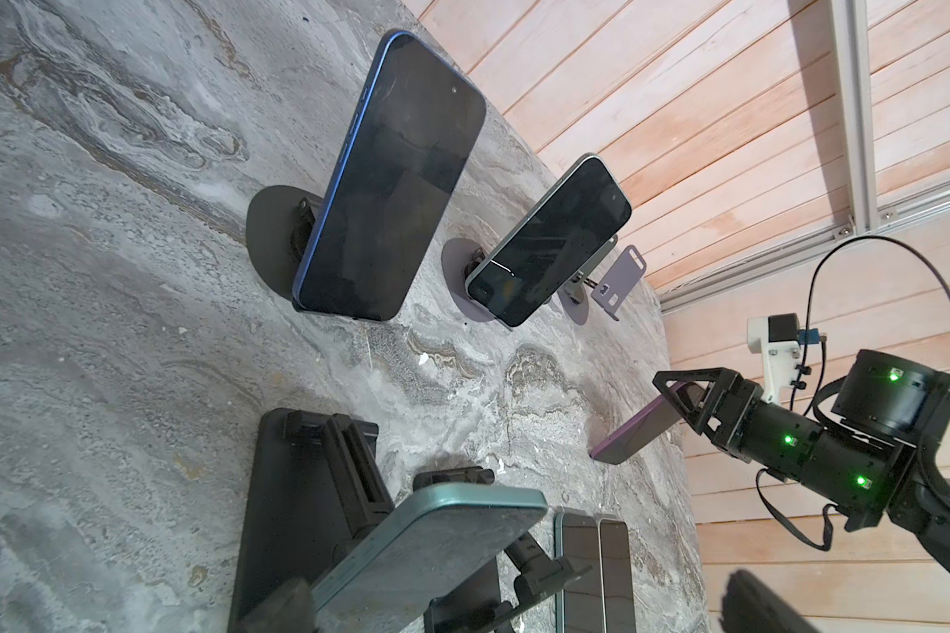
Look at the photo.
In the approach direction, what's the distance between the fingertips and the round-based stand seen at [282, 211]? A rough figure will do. Looks like 9 inches.
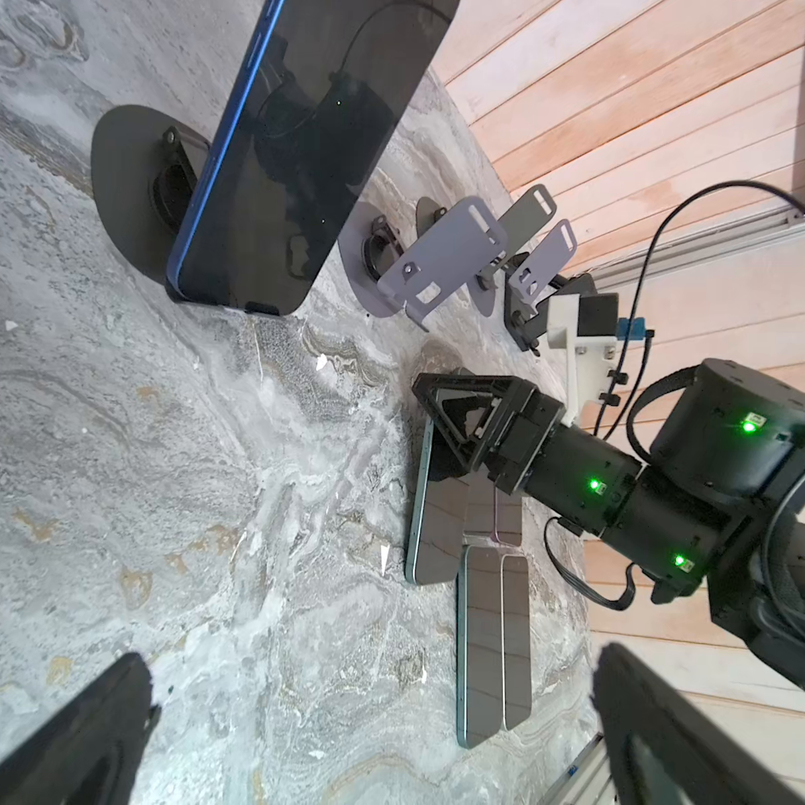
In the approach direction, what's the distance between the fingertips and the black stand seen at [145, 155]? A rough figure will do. Looks like 7 inches.
